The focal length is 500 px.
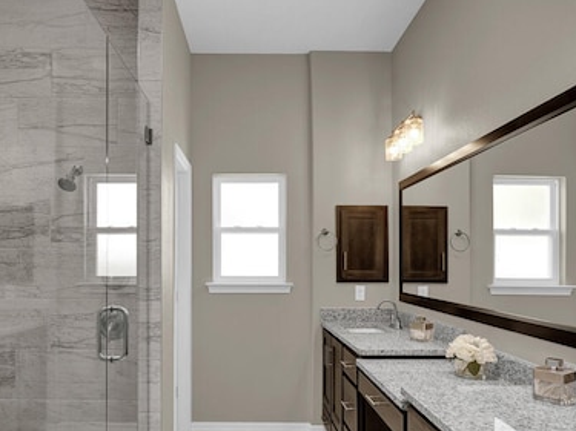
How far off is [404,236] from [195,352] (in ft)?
5.98

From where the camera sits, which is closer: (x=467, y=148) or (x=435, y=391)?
(x=435, y=391)

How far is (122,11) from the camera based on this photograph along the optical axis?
301 centimetres

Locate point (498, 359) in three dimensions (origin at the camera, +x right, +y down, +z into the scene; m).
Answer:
(0.93, 0.65, 2.25)

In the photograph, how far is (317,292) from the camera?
3.86 metres

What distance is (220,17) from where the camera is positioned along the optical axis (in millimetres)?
3467

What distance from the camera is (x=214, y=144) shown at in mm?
4001

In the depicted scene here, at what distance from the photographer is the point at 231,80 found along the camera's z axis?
4.05m

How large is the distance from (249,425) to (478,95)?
9.35 feet

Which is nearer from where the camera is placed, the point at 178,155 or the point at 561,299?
the point at 561,299

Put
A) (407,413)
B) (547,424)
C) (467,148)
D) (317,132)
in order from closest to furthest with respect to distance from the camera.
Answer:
(547,424) < (407,413) < (467,148) < (317,132)

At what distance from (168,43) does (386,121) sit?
1.85 meters

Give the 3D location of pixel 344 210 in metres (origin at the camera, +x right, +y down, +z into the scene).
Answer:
(0.43, -0.03, 3.91)

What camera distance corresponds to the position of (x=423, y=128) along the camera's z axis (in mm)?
3351

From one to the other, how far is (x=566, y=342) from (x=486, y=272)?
0.65 metres

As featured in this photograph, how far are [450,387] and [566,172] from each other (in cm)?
89

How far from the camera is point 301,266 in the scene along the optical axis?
3.97 m

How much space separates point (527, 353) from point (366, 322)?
1.79 meters

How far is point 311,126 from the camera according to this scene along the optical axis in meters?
4.04

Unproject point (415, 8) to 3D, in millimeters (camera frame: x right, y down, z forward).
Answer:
(833, -1363, 3461)

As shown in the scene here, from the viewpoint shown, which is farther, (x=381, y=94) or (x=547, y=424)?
(x=381, y=94)

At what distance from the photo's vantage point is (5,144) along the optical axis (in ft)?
4.25

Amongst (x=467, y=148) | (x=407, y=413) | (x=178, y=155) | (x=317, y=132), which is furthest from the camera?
(x=317, y=132)
